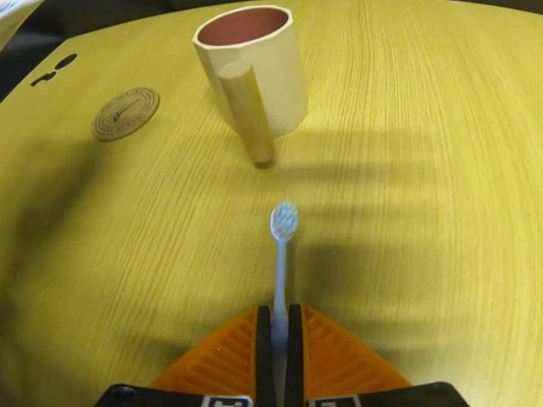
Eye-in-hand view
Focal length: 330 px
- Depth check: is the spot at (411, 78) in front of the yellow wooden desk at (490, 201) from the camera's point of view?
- No.
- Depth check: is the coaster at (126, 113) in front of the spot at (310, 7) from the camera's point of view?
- Yes.
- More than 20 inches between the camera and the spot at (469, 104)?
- No.
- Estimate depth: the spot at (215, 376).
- About 9.1 centimeters from the camera.
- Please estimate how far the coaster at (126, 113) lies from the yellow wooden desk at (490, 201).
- I'd say 37.8 centimeters.
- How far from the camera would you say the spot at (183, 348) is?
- About 19.3 centimeters from the camera.
